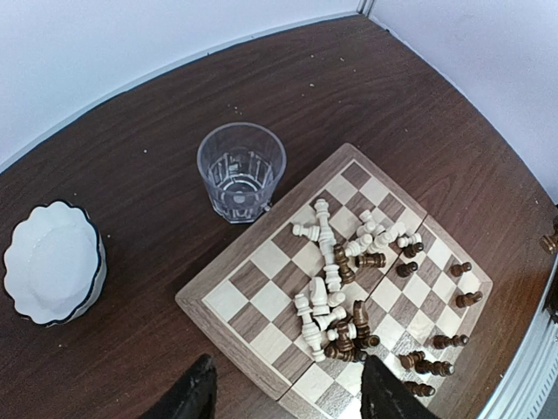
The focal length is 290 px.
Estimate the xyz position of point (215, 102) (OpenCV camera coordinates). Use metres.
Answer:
(-0.105, -0.171, 0.404)

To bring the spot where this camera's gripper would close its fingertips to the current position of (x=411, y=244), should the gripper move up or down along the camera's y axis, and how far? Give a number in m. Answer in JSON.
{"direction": "up", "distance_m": 0.022}

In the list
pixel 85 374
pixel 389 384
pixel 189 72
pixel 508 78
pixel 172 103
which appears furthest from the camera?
pixel 508 78

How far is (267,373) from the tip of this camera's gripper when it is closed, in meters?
0.19

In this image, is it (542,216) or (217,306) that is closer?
(217,306)

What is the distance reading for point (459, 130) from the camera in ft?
1.57

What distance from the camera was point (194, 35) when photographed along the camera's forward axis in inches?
16.88

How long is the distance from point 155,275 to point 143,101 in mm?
266

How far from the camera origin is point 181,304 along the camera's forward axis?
26.8 centimetres

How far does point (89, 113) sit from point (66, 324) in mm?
309

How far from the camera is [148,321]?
276 millimetres

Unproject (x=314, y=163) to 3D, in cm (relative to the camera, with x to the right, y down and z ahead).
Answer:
(3.6, -7.2, 38.7)

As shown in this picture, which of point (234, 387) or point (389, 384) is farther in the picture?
point (234, 387)

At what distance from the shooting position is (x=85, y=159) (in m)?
0.34

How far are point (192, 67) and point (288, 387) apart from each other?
0.48m

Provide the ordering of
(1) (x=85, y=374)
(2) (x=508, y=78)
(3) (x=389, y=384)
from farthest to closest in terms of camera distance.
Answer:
(2) (x=508, y=78), (1) (x=85, y=374), (3) (x=389, y=384)

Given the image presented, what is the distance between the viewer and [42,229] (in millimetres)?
270

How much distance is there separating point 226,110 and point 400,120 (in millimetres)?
284

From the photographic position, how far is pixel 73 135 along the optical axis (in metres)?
0.35

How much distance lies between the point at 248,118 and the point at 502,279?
458 millimetres

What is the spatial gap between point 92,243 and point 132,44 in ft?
1.02

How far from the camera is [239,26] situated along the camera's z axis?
0.47 meters

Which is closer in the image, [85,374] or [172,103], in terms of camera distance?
[85,374]

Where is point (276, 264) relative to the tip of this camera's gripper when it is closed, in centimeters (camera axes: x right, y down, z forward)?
(-1.2, -0.5, 20.6)

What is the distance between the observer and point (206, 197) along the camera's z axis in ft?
1.12

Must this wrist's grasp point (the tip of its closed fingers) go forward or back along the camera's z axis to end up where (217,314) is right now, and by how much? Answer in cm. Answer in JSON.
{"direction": "forward", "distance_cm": 17.6}

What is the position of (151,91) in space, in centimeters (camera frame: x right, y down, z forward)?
(-21.2, -19.8, 39.7)
